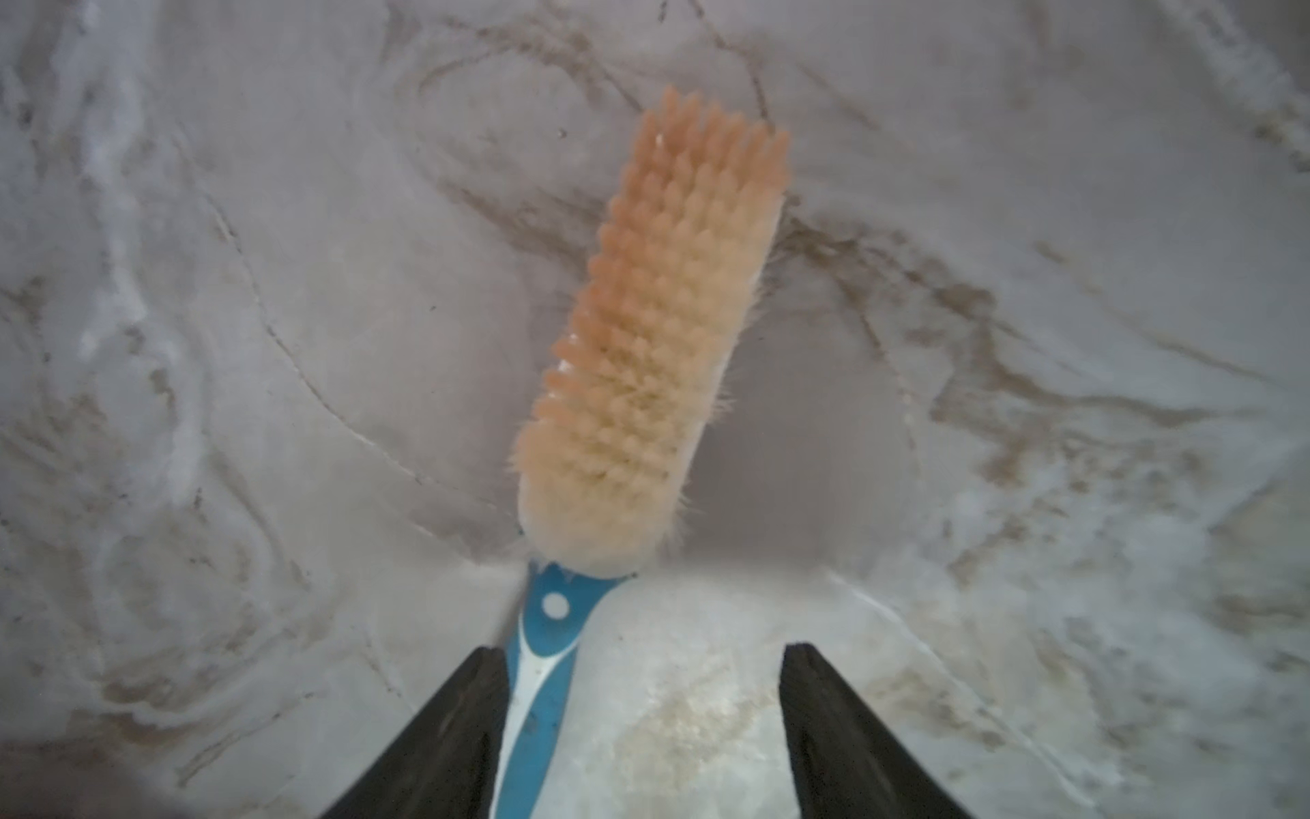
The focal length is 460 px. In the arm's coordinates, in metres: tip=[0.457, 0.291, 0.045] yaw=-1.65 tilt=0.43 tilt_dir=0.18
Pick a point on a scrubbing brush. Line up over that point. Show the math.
Scrubbing brush: pixel (607, 441)
Spot straight below the gripper: (659, 610)
Offset right in the image ~ -0.007 m
Offset up in the image ~ 0.045 m
Image right, in the arm's axes = (cos(yaw), sin(yaw)) = (cos(-1.65), sin(-1.65)) = (-0.079, -0.997)
Image up, in the arm's axes = (-sin(yaw), cos(yaw)) = (0.997, -0.079)
Move = offset right * image right + offset up * image up = -0.007 * (-0.079, -0.997) + 0.045 * (0.997, -0.079) = (0.045, 0.003) m
New position = tip + move = (0.457, 0.291) + (0.045, 0.003) = (0.502, 0.294) m
Distance to move = sqrt(0.045**2 + 0.003**2) = 0.045 m
Lined up before the move (within 0.02 m)? 0.045 >= 0.02, so no
